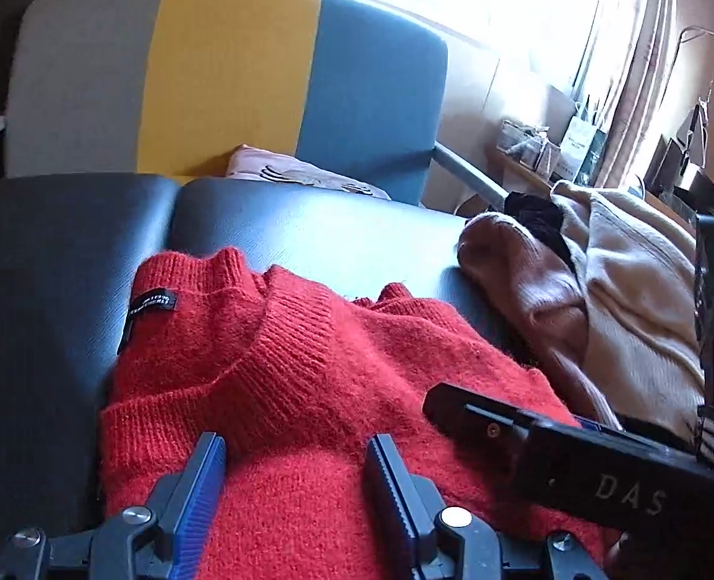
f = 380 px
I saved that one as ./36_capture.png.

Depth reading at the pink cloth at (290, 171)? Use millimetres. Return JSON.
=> {"answer_mm": 690}
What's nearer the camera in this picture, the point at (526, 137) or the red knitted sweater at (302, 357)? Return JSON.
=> {"answer": "red knitted sweater at (302, 357)"}
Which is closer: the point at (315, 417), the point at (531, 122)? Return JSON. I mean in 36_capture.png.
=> {"answer": "point at (315, 417)"}
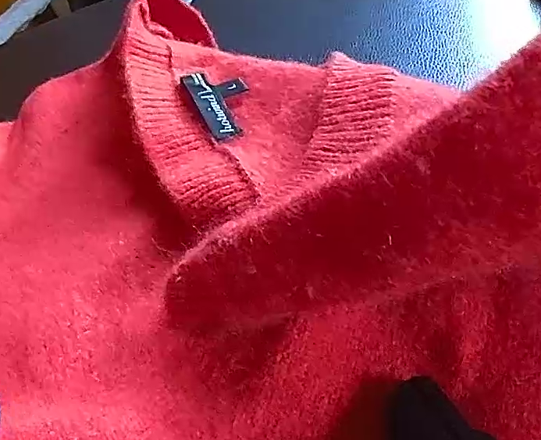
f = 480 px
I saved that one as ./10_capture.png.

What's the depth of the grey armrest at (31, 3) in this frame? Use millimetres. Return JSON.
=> {"answer_mm": 829}
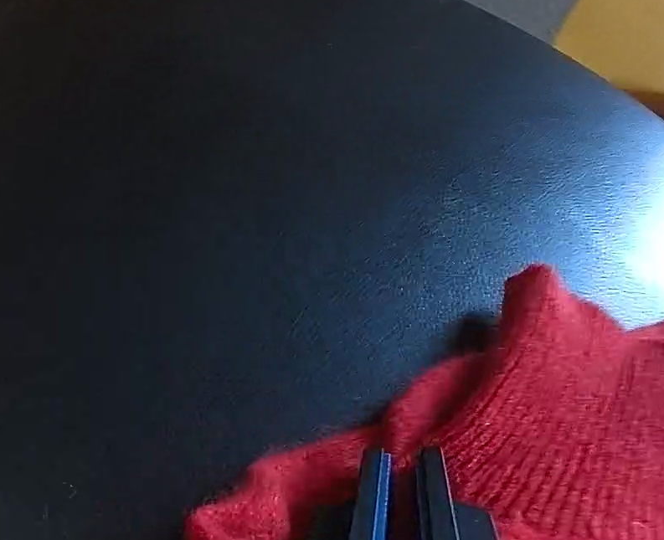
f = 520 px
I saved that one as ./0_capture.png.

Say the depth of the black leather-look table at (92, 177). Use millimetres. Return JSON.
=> {"answer_mm": 162}
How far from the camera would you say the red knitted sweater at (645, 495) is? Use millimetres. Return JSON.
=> {"answer_mm": 114}
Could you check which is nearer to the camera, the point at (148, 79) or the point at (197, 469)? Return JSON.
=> {"answer": "point at (197, 469)"}
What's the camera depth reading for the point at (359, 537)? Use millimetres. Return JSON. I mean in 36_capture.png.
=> {"answer_mm": 78}
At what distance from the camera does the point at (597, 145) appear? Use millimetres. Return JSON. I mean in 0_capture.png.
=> {"answer_mm": 247}
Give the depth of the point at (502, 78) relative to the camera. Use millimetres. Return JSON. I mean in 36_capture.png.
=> {"answer_mm": 1198}
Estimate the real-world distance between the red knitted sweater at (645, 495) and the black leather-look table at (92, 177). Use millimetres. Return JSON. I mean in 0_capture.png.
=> {"answer_mm": 201}
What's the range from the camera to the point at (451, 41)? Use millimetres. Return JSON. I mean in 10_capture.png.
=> {"answer_mm": 226}
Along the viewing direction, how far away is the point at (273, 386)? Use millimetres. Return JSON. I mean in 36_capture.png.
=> {"answer_mm": 110}
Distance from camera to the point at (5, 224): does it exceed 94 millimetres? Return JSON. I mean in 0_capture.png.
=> {"answer": true}
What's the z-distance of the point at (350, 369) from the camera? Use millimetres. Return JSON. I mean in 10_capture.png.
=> {"answer_mm": 115}
